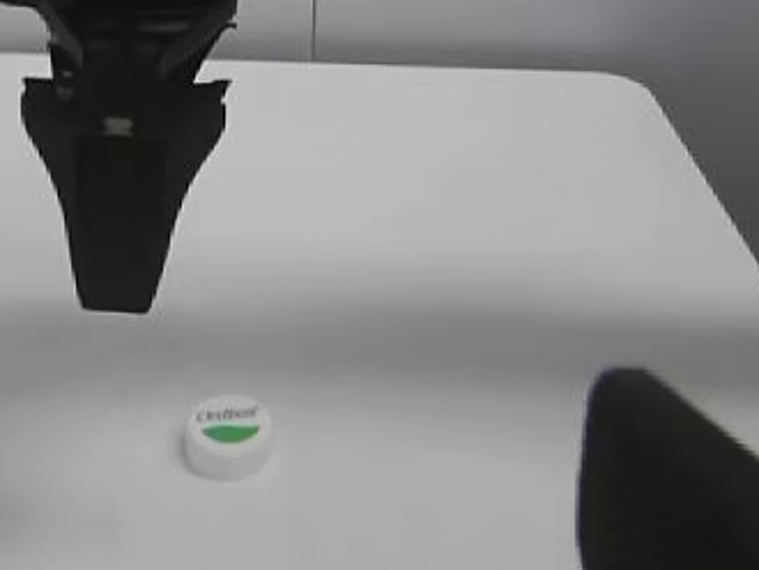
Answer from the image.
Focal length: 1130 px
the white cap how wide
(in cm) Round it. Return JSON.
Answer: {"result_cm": 3}
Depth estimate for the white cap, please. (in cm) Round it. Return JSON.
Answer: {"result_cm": 41}
